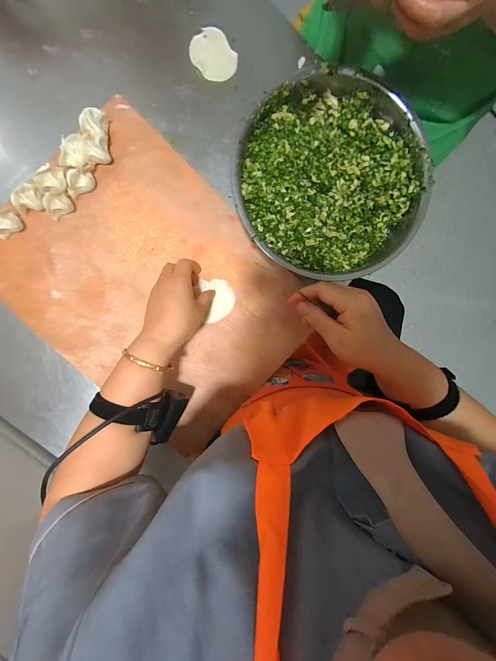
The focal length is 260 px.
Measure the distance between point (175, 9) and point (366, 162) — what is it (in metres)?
0.387

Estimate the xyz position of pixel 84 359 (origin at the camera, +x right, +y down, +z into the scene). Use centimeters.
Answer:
(-26.4, 4.7, 42.3)

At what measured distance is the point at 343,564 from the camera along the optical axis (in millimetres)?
168

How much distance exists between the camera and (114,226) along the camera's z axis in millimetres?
417

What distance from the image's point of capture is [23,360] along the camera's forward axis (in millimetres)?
427

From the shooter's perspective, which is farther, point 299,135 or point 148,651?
point 299,135

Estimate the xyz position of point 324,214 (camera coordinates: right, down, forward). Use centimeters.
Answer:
(11.3, -17.1, 38.6)

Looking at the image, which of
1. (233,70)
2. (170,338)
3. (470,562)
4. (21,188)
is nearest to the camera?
(470,562)

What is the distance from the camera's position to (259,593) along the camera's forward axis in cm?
15.6

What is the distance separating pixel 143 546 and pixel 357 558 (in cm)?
13.8

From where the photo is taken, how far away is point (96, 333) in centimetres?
42.0

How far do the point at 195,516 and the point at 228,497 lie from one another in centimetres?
2.9

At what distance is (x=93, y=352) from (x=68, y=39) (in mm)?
487

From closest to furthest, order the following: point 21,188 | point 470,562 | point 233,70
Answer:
point 470,562
point 21,188
point 233,70

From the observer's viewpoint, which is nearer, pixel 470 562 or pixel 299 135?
pixel 470 562

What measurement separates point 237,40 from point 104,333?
1.696ft

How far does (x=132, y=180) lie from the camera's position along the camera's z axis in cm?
41.4

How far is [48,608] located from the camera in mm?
188

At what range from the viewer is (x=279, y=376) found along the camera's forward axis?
47.7 centimetres

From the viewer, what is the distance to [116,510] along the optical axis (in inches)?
9.88

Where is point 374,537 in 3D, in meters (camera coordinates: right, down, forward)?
(0.086, 0.140, 0.177)

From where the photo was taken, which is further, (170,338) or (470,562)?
(170,338)

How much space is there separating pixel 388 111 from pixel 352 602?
545mm
